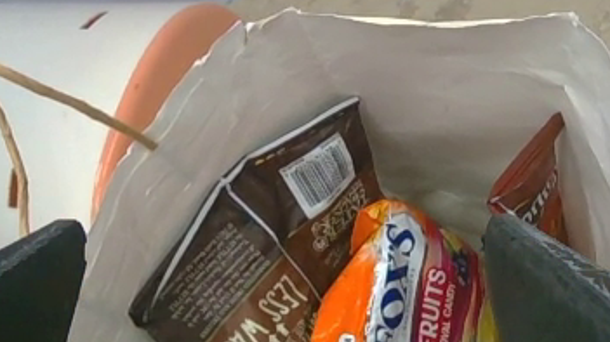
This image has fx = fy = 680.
Looking down the gripper's axis, how far ahead of the tips is the brown packet at pixel (232,302)? No need to be exact.

Something like 0.08 meters.

quick check: the brown packet at pixel (232,302) left or right of the tool tip

Going by the photo, left.

In a straight line, how far is the red-brown packet at pixel (525,191) from the fingertips? No need to be exact.

0.21 meters.

